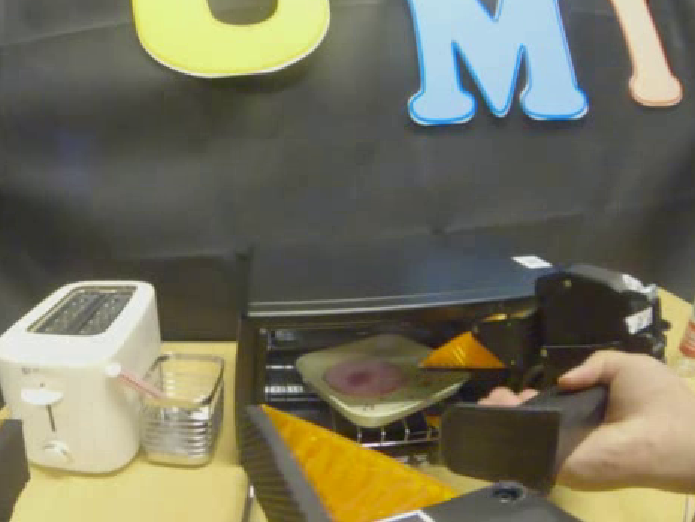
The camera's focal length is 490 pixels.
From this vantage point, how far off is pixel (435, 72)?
73.4 centimeters

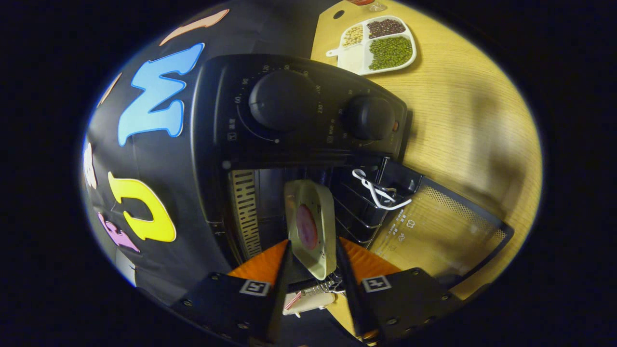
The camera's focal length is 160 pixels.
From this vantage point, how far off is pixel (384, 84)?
14.9 centimeters

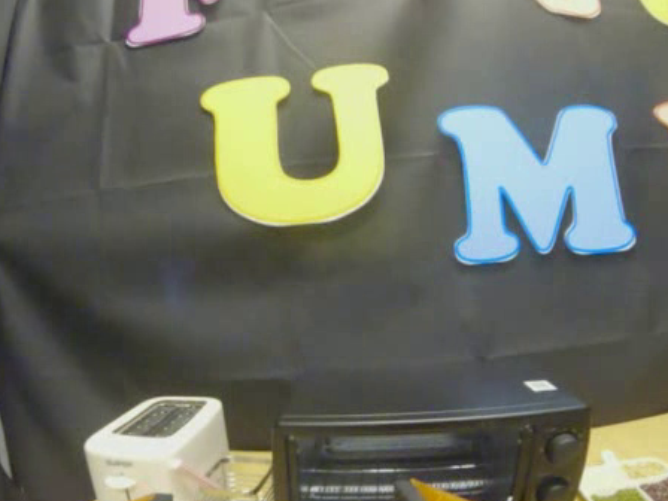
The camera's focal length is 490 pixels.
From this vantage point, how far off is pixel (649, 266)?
79.9 centimeters

